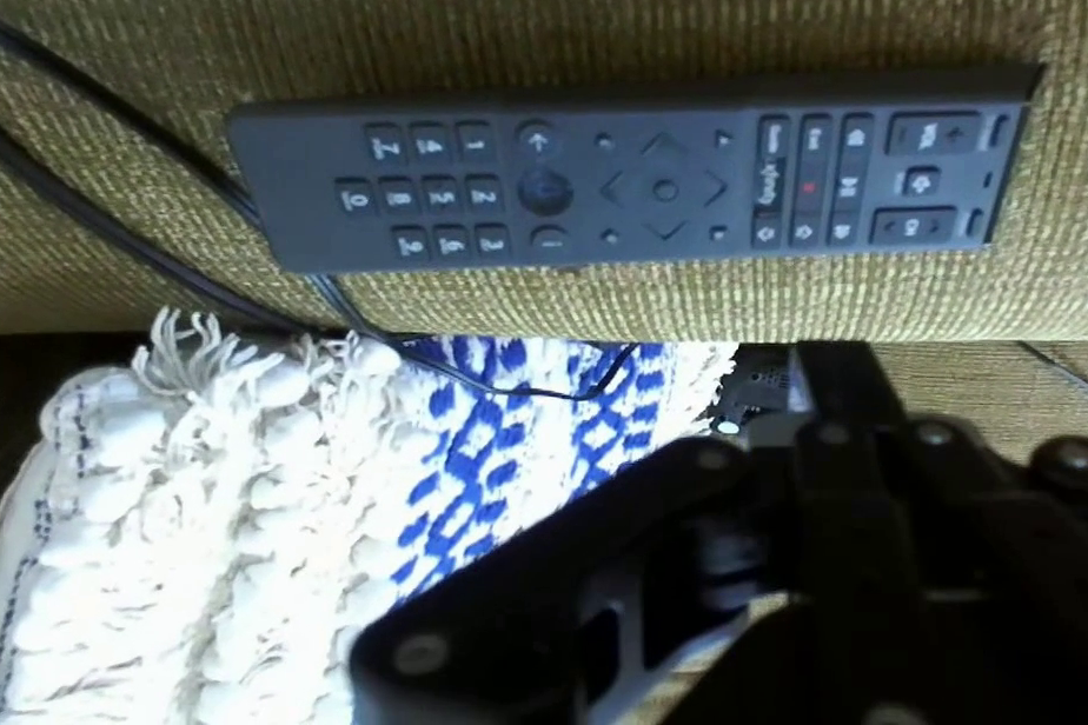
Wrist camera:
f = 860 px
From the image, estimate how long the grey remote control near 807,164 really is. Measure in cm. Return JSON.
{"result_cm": 17}
